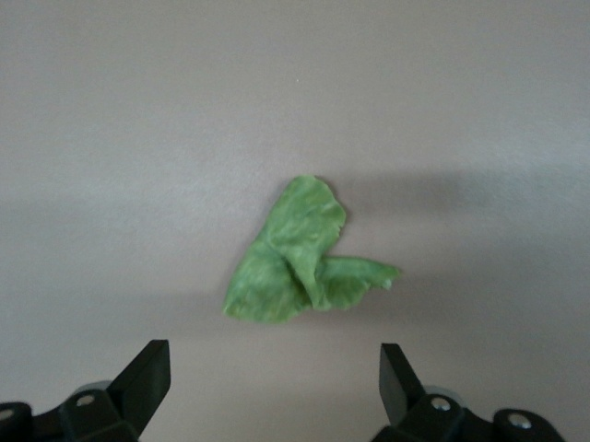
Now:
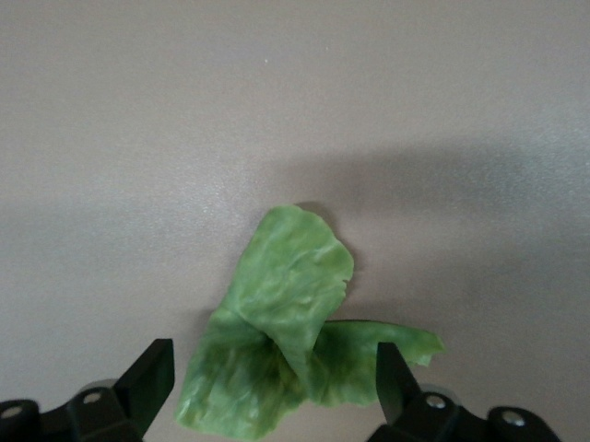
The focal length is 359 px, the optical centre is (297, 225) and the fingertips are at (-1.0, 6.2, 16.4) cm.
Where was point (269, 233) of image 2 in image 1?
[293, 192]
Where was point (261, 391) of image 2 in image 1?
[280, 295]
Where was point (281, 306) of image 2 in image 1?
[297, 239]
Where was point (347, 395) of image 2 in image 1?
[335, 301]
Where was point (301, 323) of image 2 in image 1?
[309, 250]
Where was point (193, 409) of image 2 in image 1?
[234, 305]
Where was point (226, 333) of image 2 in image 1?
[259, 257]
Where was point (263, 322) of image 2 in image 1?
[285, 250]
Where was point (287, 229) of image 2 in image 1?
[305, 190]
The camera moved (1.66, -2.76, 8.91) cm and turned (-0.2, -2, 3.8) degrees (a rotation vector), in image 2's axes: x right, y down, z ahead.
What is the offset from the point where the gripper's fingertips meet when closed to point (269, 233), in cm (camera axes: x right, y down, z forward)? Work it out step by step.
In image 1: (293, 192)
Lens distortion: small
With the camera's turn undone = (293, 192) rotated by (0.2, 2, -3.8) degrees = (303, 191)
Parallax in y = 191 - 233 = -42 px
Pixels from centre = 191 - 225 = -34 px
Depth = (focal length · move down - pixels from centre · move ahead) / parallax = (359 · (-2.76) - (-34) · 8.91) / (-42) = (-990.84 - (-302.94)) / (-42) = -687.9 / (-42) = 16.4 cm
Right of the camera = (x - centre x) · depth / focal length = (269 - 297) · 16.4 / 359 = -1.3 cm
Down from the camera = (y - centre y) · depth / focal length = (233 - 225) · 16.4 / 359 = 0.4 cm
From the fingertips = (right, down, depth) - fingertips = (-1.3, 0.4, 16.4) - (-1.0, 6.2, 16.4) = (-0.3, -5.8, 0.0) cm
Between the fingers? no
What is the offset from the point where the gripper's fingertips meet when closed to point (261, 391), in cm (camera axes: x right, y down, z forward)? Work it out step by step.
In image 1: (280, 295)
Lens distortion: small
With the camera's turn undone = (280, 295) rotated by (0.2, 2, -3.8) degrees = (297, 294)
Parallax in y = 294 - 391 = -97 px
Pixels from centre = 294 - 225 = 69 px
Depth = (focal length · move down - pixels from centre · move ahead) / parallax = (359 · (-2.76) - 69 · 8.91) / (-97) = (-990.84 - 614.79) / (-97) = -1605.63 / (-97) = 16.6 cm
Right of the camera = (x - centre x) · depth / focal length = (261 - 297) · 16.6 / 359 = -1.7 cm
Down from the camera = (y - centre y) · depth / focal length = (391 - 225) · 16.6 / 359 = 7.7 cm
From the fingertips = (right, down, depth) - fingertips = (-1.7, 7.7, 16.6) - (-1.0, 6.2, 16.4) = (-0.7, 1.5, 0.2) cm
Between the fingers? maybe
